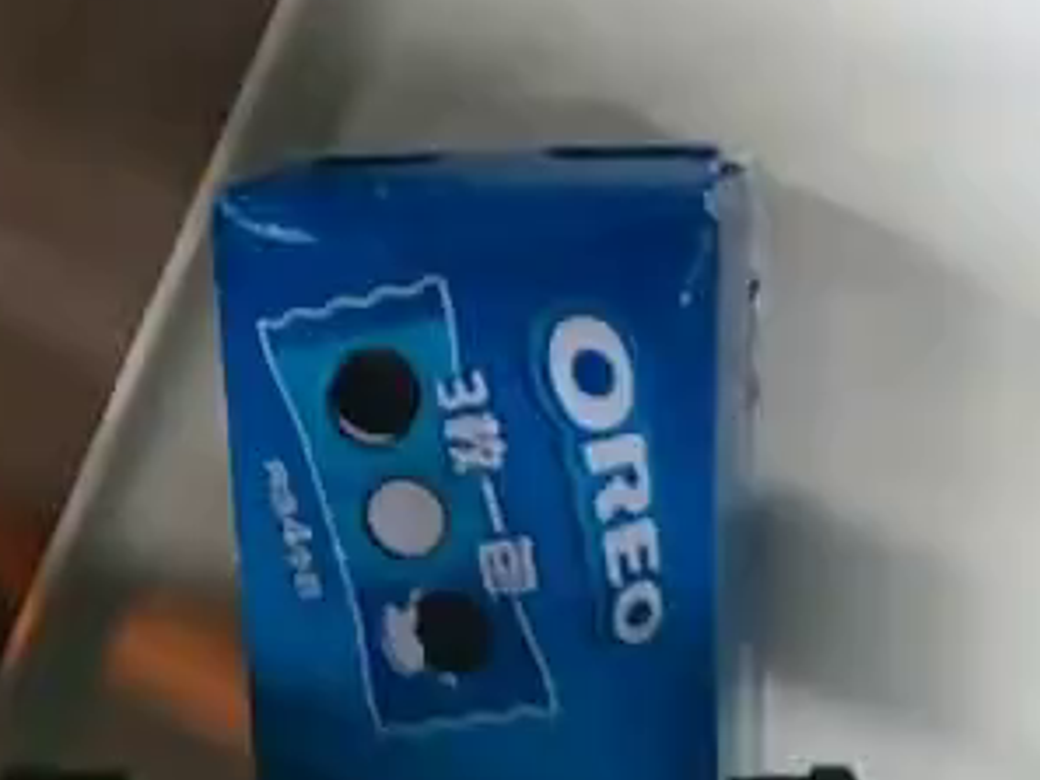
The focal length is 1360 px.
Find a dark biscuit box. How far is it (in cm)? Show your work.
Location: (481, 348)
Edge pixels: (252, 687), (735, 673)
Size in the image = sqrt((735 - 252)**2 + (687 - 673)**2) = 483 px
Physical size ~ 5.9 cm
Distance from the camera = focal length * physical size / size in the image = 1360 * 5.9 / 483 = 16.6 cm
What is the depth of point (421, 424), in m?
0.156
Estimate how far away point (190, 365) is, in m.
0.222
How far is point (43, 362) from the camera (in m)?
0.230
